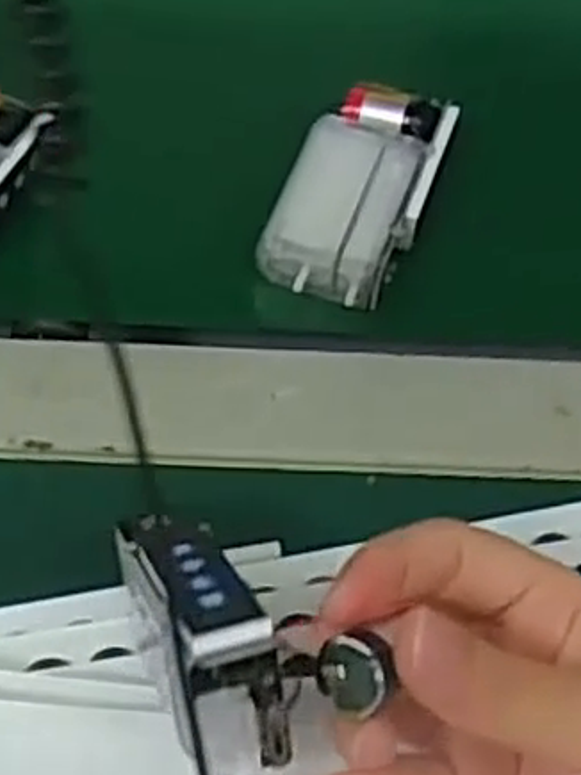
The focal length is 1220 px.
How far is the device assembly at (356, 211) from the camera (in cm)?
38.8
